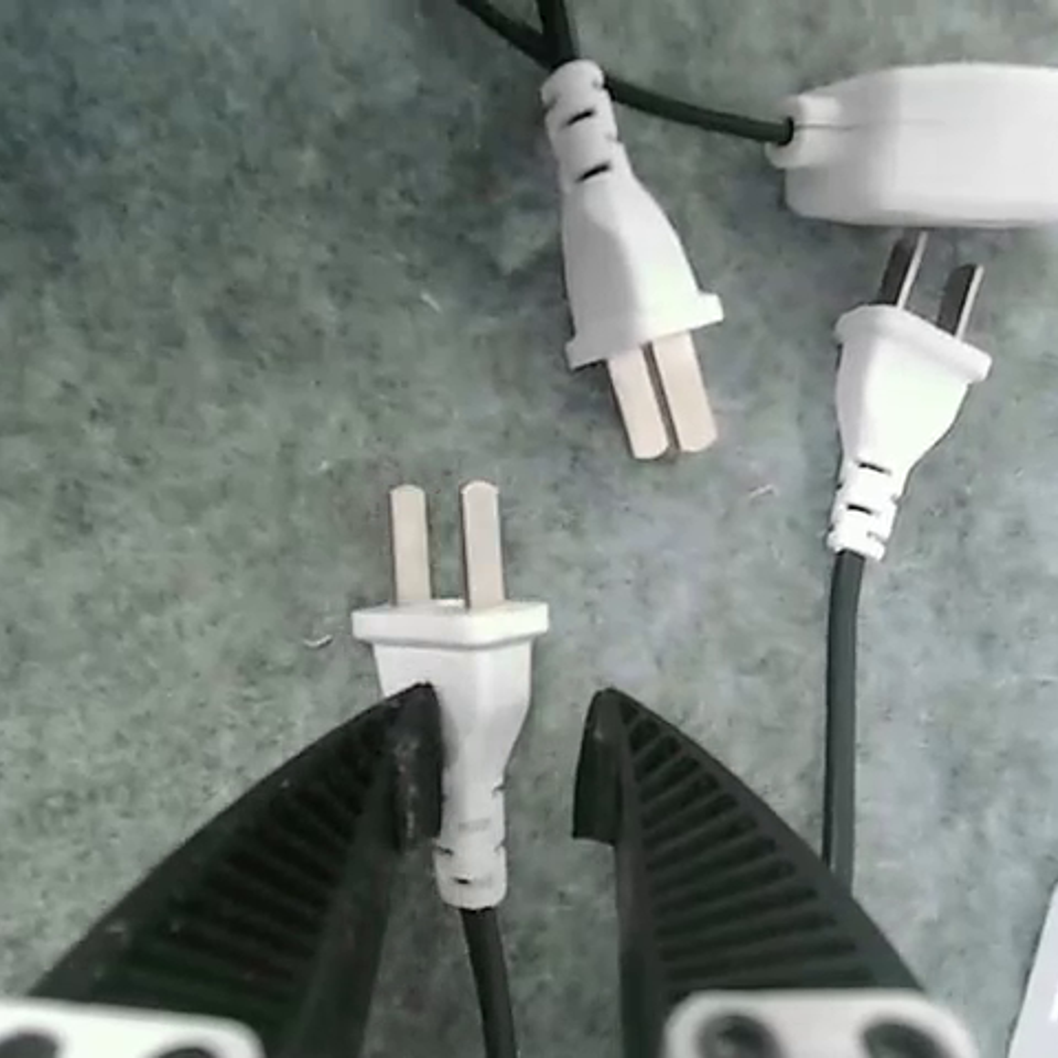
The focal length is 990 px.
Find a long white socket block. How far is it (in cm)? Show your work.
Location: (975, 144)
Endpoints: (964, 62), (964, 225)
Size in pixels = 225 − 62 = 163 px
True size ≈ 2.2 cm
Depth = focal length × true size / size in pixels = 990 × 2.2 / 163 = 13.4 cm
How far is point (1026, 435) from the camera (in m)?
0.176
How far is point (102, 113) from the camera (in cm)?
11.8
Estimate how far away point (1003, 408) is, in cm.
17.3
